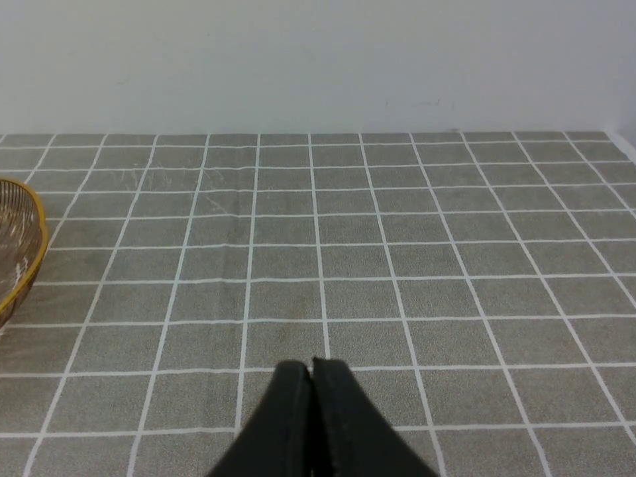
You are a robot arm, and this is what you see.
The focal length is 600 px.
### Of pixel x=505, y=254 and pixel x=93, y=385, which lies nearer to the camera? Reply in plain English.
Looking at pixel x=505, y=254 and pixel x=93, y=385, what sits nearer the lens is pixel x=93, y=385.

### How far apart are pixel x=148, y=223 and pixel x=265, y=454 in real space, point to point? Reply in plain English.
Pixel x=265, y=454 lies at a distance from pixel x=148, y=223 of about 41.2 cm.

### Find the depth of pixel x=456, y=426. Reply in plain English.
Pixel x=456, y=426 appears at a camera distance of 32.3 cm.

